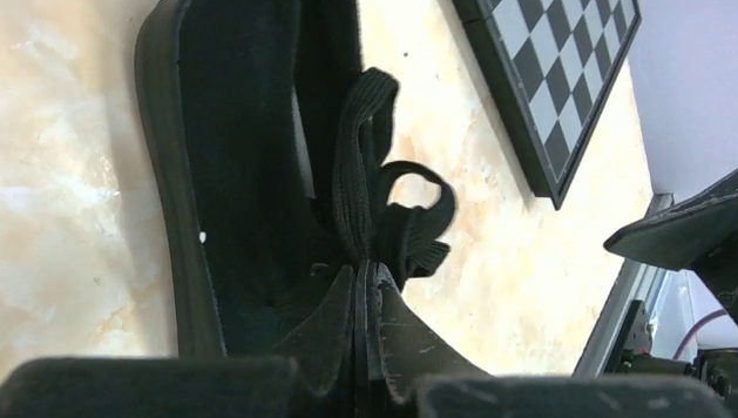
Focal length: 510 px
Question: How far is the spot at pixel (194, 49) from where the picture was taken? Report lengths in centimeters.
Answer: 16.1

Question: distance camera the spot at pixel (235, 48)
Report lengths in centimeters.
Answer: 15.6

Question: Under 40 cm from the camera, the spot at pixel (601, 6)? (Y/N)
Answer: N

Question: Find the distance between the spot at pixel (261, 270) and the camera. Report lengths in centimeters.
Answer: 17.2

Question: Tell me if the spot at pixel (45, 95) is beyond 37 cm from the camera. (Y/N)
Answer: N

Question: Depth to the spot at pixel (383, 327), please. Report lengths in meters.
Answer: 0.100

